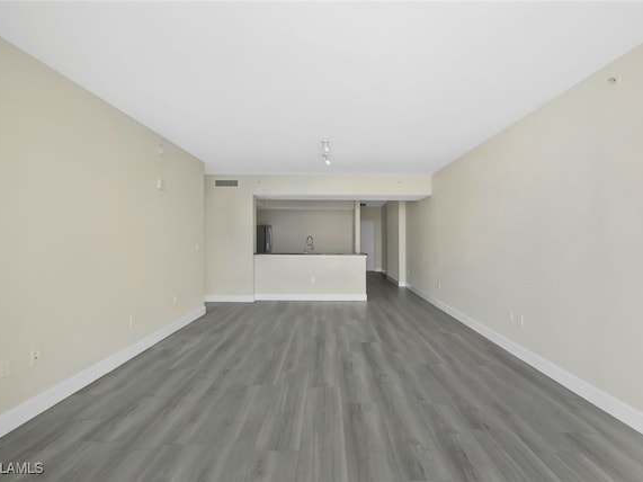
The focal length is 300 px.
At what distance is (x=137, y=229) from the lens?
11.1ft

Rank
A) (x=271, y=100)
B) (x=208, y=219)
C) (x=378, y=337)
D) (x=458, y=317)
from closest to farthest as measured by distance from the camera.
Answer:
(x=271, y=100)
(x=378, y=337)
(x=458, y=317)
(x=208, y=219)

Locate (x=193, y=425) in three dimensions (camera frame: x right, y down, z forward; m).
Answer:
(-0.86, 1.24, 2.05)

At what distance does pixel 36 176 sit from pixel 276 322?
10.7 ft

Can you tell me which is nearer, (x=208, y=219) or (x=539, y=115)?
(x=539, y=115)

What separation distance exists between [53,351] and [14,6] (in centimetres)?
226

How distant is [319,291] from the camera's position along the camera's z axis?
6.36m

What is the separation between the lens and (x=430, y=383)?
2.61 meters

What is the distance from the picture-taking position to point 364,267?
20.8ft

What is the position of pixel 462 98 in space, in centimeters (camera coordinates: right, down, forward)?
(126, -128, 269)

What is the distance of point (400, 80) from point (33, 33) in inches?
97.5

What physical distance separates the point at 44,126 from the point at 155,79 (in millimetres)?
867

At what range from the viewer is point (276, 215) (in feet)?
29.7

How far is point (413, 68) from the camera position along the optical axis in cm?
222

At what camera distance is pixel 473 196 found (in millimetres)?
4190

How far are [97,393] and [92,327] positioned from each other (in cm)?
57

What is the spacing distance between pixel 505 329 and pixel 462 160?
2516mm

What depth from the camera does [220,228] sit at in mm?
6059

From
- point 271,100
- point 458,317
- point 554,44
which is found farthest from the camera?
point 458,317

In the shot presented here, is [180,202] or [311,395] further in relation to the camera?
[180,202]

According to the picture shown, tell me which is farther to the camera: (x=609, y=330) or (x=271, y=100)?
(x=271, y=100)

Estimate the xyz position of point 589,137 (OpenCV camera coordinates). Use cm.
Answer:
(210, -81, 234)

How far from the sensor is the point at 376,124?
332 centimetres
